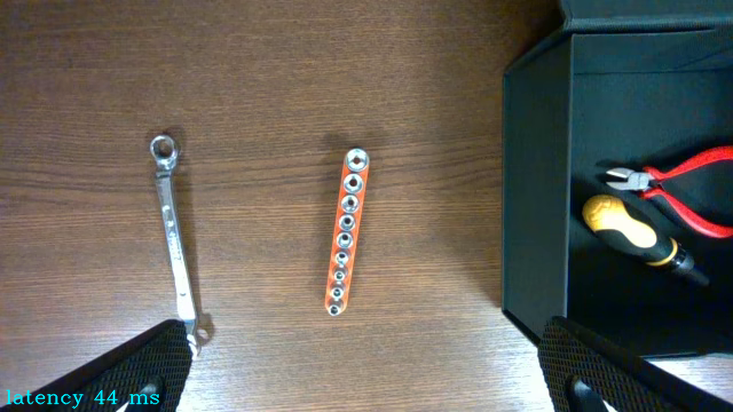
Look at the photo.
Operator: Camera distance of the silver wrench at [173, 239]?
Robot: roughly 10.5 in
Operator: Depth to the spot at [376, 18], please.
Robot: roughly 10.5 in
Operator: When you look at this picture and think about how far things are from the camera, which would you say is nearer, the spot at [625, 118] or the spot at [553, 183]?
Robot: the spot at [553, 183]
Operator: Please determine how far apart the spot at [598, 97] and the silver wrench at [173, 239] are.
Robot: roughly 12.9 in
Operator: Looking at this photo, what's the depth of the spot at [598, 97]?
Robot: roughly 10.7 in
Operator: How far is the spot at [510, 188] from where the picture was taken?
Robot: roughly 10.5 in
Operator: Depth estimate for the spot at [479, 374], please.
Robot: roughly 11.4 in
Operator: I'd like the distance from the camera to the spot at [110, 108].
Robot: roughly 10.5 in
